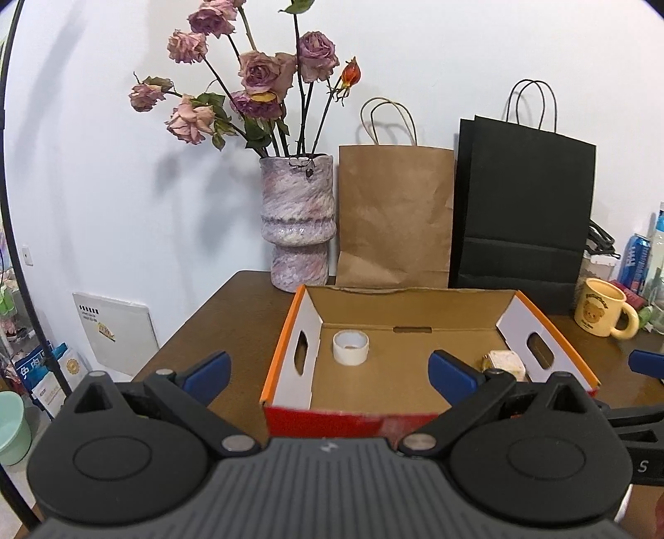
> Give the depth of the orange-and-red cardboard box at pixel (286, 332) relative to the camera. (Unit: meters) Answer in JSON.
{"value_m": 0.312}
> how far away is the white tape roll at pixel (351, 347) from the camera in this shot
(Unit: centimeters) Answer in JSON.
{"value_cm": 38.5}
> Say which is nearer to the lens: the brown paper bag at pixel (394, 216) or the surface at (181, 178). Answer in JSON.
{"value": "brown paper bag at pixel (394, 216)"}
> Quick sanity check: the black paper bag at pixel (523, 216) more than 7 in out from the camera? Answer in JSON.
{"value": true}
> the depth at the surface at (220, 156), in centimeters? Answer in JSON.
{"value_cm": 58.3}
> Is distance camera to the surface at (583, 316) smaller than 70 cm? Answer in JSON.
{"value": true}
